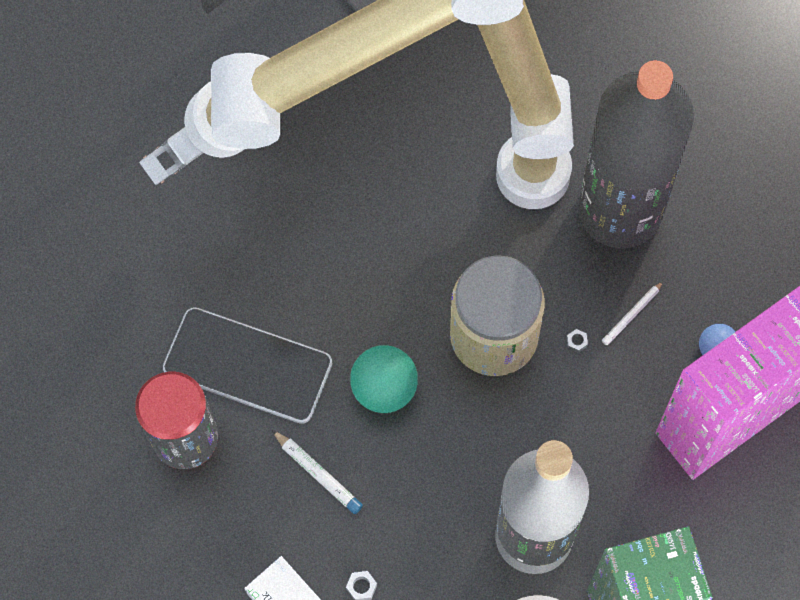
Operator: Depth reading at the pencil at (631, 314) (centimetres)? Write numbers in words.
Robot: One hundred ninety centimetres.
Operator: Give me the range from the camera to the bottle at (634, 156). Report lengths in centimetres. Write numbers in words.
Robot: One hundred seventy-two centimetres.
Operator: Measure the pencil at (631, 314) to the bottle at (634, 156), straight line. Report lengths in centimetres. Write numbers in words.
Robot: Twenty-four centimetres.
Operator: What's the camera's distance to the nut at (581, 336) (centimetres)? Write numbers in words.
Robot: One hundred ninety centimetres.
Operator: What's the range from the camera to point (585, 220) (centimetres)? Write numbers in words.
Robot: One hundred ninety-three centimetres.
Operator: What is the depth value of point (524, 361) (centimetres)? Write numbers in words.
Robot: One hundred eighty-eight centimetres.
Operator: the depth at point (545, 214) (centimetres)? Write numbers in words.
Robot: One hundred ninety-five centimetres.
